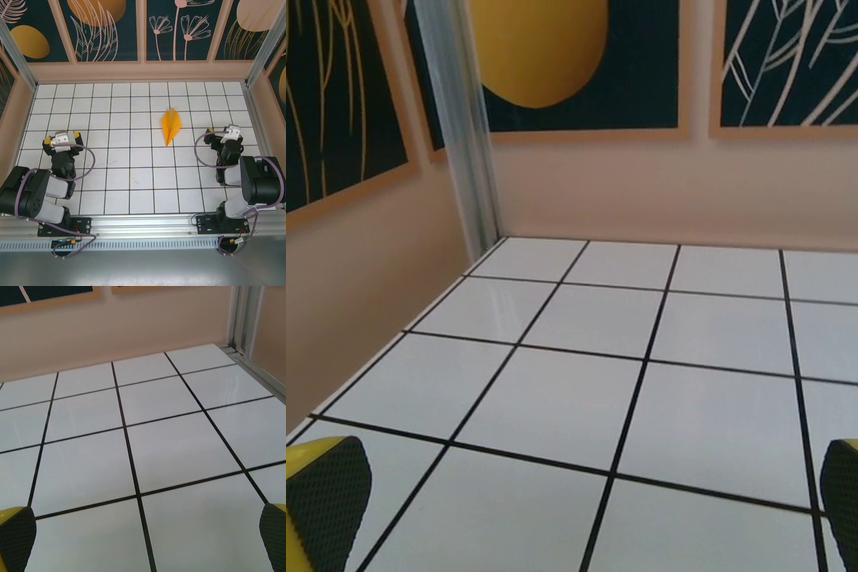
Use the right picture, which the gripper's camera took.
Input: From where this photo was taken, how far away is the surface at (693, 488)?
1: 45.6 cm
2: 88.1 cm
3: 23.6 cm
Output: 3
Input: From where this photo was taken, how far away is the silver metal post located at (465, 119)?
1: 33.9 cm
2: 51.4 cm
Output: 2
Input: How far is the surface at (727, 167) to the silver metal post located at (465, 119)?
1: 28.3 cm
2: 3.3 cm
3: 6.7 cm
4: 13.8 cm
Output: 1
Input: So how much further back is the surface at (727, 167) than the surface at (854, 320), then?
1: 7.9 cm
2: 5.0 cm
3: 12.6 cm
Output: 3
